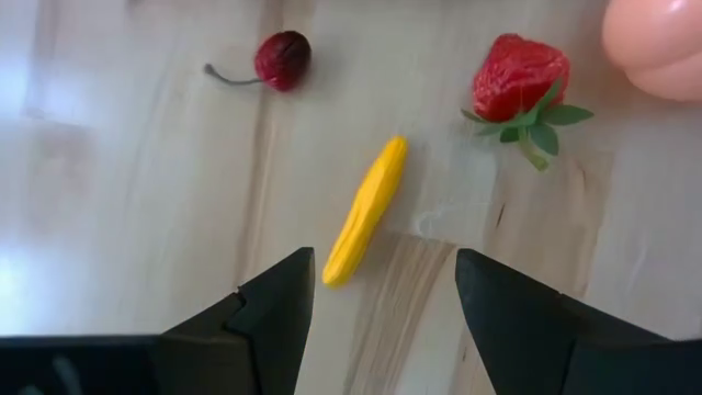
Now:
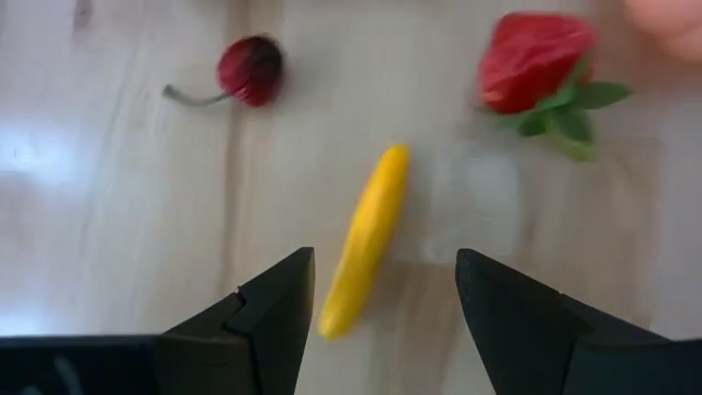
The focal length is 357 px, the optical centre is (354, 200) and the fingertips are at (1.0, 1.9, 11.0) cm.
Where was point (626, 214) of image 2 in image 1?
[578, 213]
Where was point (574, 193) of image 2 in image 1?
[537, 192]
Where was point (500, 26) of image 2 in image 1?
[496, 47]
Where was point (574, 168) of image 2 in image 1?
[538, 173]
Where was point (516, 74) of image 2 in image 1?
[500, 92]
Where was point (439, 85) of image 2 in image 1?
[439, 89]
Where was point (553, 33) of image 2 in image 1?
[534, 61]
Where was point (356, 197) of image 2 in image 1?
[361, 177]
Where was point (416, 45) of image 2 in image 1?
[424, 51]
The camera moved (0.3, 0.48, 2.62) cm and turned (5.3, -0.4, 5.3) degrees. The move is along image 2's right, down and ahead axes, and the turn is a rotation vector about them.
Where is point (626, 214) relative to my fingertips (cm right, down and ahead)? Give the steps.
In image 1: (578, 213)
Lens distortion: small
Corrected for the turn = (578, 213) rotated by (-5.3, 0.4, -5.3) degrees = (584, 225)
Parallax in x = 584 − 626 = -42 px
Pixels from centre = 584 − 354 = 230 px
Depth = (focal length × move right − pixels from centre × move ahead) ÷ parallax = (357 × 0.3 − 230 × 2.62) ÷ (-42) = (107.1 − 602.6) ÷ (-42) = -495.5 ÷ (-42) = 11.8 cm
Right of the camera ≈ 9.2 cm
Down from the camera ≈ 0.5 cm
Offset = (right, down, depth) − fingertips = (9.2, 0.5, 11.8) − (1.0, 1.9, 11.0) = (8.2, -1.4, 0.8) cm
Between the fingers? no
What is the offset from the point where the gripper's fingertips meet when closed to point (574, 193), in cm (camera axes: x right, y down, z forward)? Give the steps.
In image 1: (537, 192)
Lens distortion: small
Corrected for the turn = (537, 192) rotated by (-5.3, 0.4, -5.3) degrees = (540, 208)
Parallax in x = 540 − 574 = -34 px
Pixels from centre = 540 − 354 = 186 px
Depth = (focal length × move right − pixels from centre × move ahead) ÷ parallax = (357 × 0.3 − 186 × 2.62) ÷ (-34) = (107.1 − 487.32) ÷ (-34) = -380.22 ÷ (-34) = 11.2 cm
Right of the camera = (x − centre x) × depth ÷ focal length = (574 − 354) × 11.2 ÷ 357 = 6.9 cm
Down from the camera = (y − centre y) × depth ÷ focal length = (193 − 200) × 11.2 ÷ 357 = -0.2 cm
Offset = (right, down, depth) − fingertips = (6.9, -0.2, 11.2) − (1.0, 1.9, 11.0) = (5.9, -2.1, 0.2) cm
Between the fingers? no
